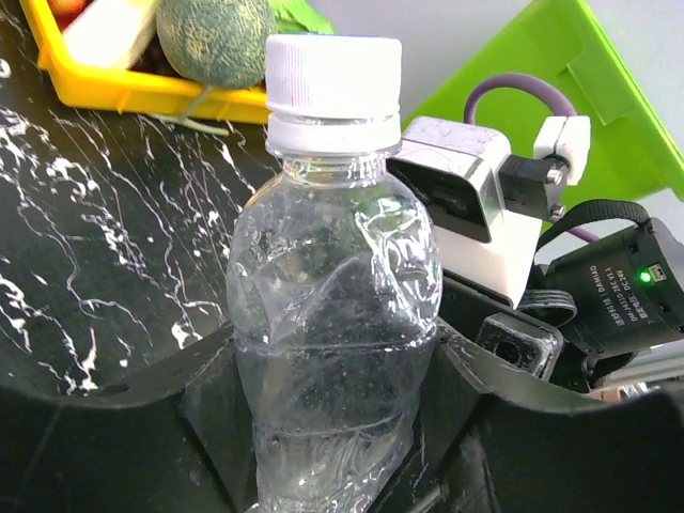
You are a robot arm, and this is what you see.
**Question:** Could you estimate the x, y, z coordinates of the melon relative to the camera? I'd like them in cm, and the axes are x right, y down, z forward.
**Answer:** (-12.4, -20.7, 38.9)

**Question:** Along the camera's axes (x right, y down, z forward), how many cm is the bottle from the gripper's fingertips in x, in y, and in z? Make each value positive if it lies on that axis's positive side of the fingertips.
**Answer:** (0.0, -1.6, -5.8)

